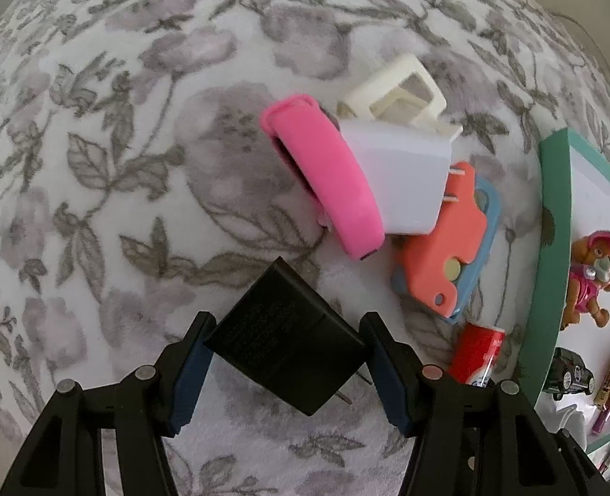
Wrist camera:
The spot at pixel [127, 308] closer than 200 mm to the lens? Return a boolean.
true
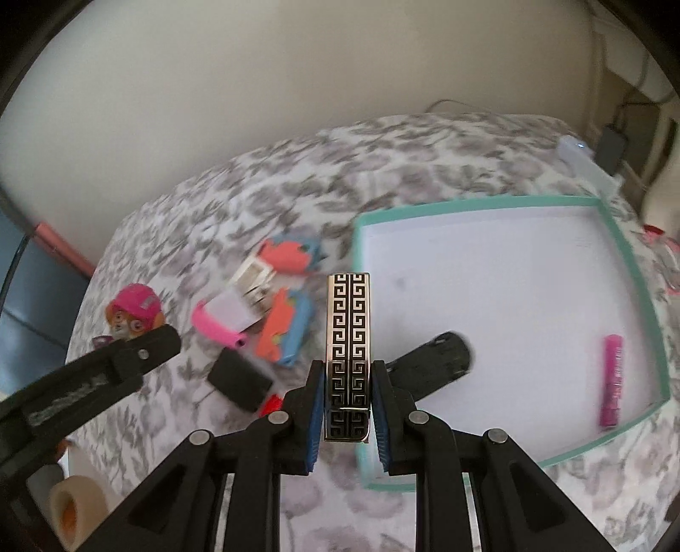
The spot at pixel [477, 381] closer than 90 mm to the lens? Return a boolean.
false
